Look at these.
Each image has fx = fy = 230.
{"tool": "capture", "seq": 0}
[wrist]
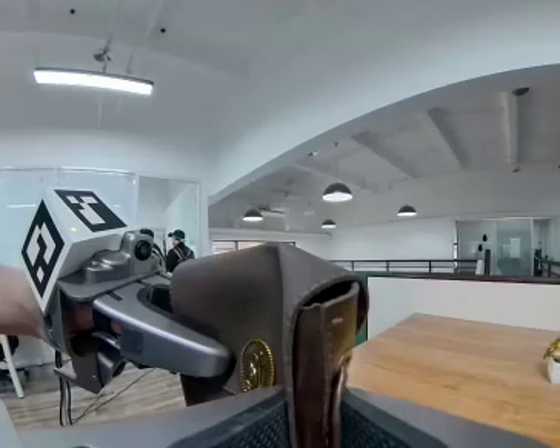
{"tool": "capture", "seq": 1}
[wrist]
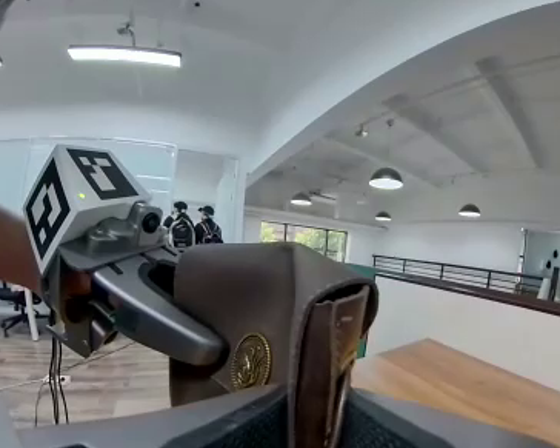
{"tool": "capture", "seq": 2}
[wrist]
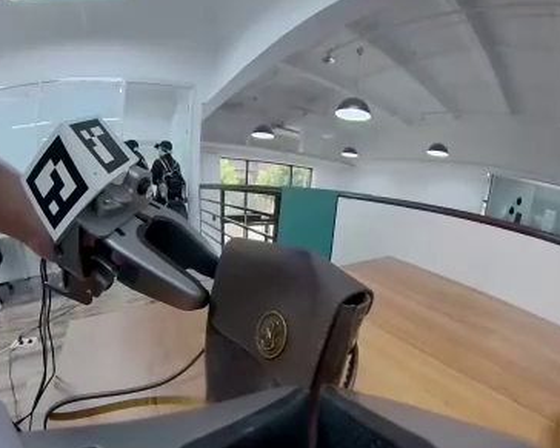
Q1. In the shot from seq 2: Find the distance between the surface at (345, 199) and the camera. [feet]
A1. The depth is 3.7 ft.

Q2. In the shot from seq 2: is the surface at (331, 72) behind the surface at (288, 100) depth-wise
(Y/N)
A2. N

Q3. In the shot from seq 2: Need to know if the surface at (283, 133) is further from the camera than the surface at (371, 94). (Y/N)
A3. Y

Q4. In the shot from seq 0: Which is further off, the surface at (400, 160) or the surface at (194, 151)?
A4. The surface at (400, 160).

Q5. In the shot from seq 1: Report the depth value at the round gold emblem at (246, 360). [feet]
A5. The depth is 0.4 ft.

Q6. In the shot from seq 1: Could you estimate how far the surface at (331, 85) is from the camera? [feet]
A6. That's 6.2 ft.

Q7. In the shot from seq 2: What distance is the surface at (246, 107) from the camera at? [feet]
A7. Estimated at 19.3 ft.

